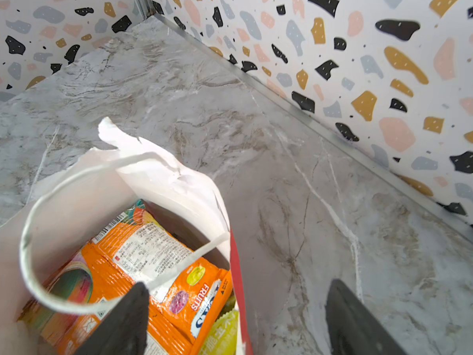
In the direction the gripper is pointing, how far off is the yellow-green packet at (217, 351)? Round it.
I'd say 6 centimetres.
Advance the TCP 20 centimetres along its approach direction: would it remain short of the orange packet at (132, 256)?
no
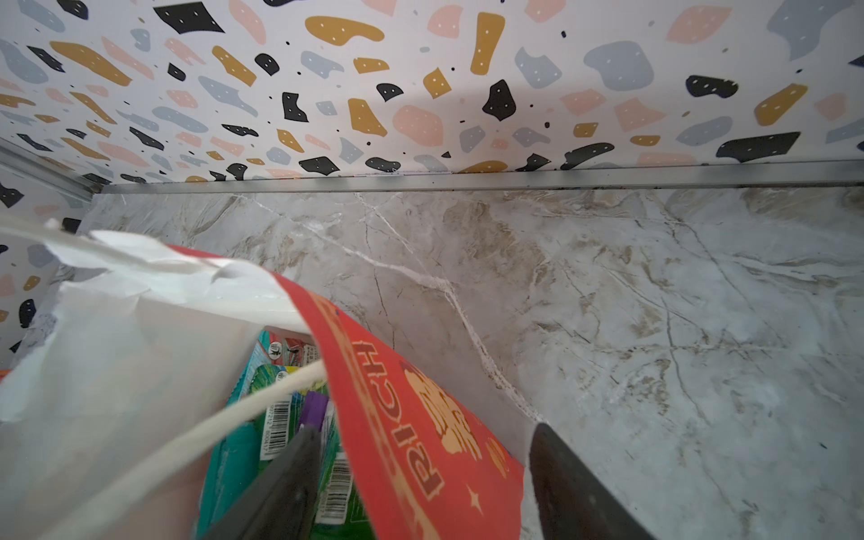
In the direction the gripper is pointing, how far off is the green packet at (336, 491)? Round it.
I'd say 6 centimetres.
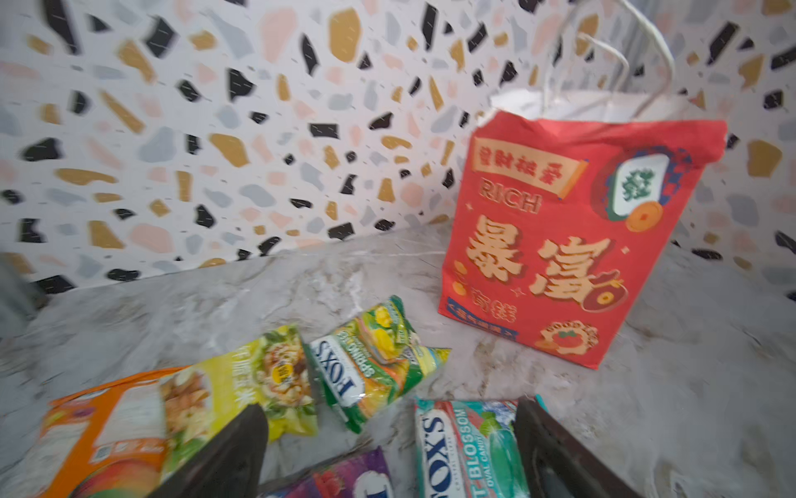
In the direction the gripper is pointing, how far off is the purple packet at (345, 476)? Round it.
I'd say 8 centimetres.
